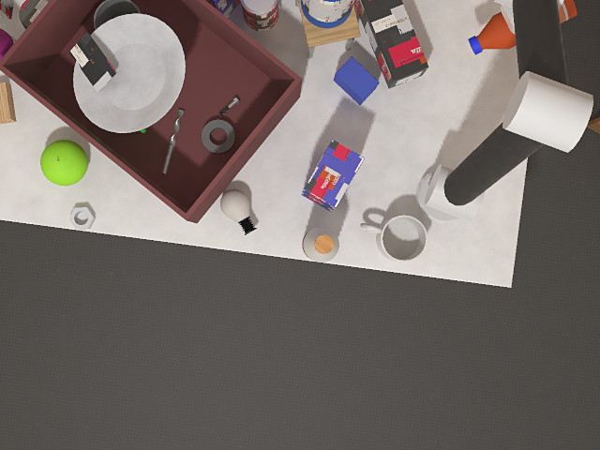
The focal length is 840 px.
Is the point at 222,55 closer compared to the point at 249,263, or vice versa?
the point at 222,55

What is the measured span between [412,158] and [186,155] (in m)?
0.417

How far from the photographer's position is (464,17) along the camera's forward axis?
1557 mm

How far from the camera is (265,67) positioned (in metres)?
1.473

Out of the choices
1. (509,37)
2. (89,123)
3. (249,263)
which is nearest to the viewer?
(509,37)

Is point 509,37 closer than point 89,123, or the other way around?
point 509,37

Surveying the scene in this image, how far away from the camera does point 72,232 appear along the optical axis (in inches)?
84.65

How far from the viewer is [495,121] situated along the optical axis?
5.095 feet

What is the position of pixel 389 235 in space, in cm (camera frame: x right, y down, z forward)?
(16.4, 2.0, 154.0)

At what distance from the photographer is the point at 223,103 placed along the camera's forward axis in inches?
60.67

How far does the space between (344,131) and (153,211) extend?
380 mm

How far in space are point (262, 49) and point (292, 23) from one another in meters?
0.198

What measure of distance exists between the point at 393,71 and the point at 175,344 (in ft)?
3.305

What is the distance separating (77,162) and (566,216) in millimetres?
1293

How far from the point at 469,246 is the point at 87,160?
27.90 inches

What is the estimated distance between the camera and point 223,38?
152.8 centimetres

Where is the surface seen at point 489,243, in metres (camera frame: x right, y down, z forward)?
(0.349, 0.034, 1.547)

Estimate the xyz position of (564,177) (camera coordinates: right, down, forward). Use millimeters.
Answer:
(686, -123, 2179)

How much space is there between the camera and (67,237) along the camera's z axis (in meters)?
2.150

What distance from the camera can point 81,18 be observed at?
1.510 meters

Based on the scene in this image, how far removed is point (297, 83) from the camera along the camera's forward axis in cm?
137.7

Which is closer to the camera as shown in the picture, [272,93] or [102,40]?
[102,40]

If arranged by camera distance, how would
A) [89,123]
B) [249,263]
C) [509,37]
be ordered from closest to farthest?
[509,37], [89,123], [249,263]
